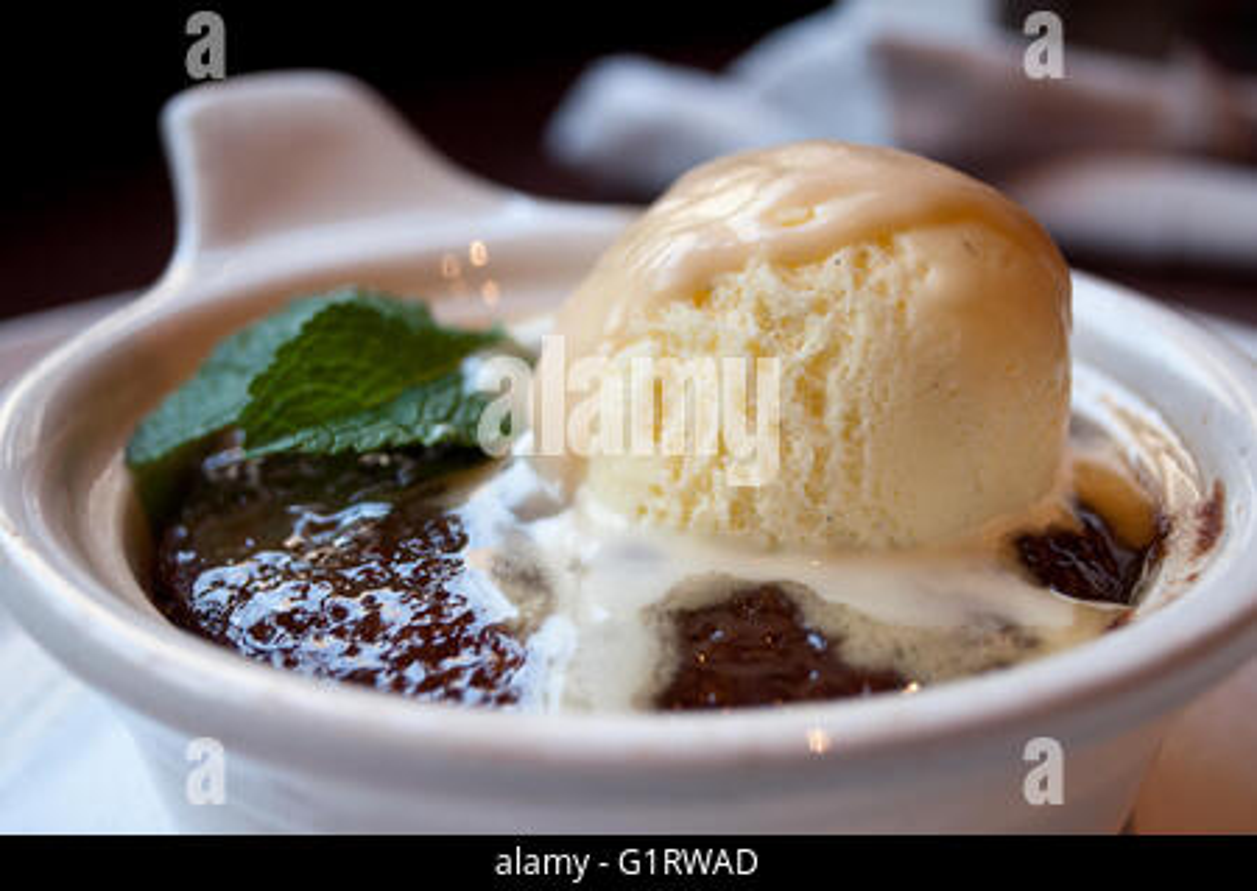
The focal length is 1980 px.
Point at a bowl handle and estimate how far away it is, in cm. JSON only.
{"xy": [300, 160], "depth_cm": 26.4}
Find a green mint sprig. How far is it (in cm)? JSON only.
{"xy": [317, 389], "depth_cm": 20.1}
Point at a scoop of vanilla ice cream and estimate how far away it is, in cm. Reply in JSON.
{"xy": [844, 339], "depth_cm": 18.0}
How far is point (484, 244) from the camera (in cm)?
24.6
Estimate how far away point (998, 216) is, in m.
0.184
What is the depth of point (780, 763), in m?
0.140
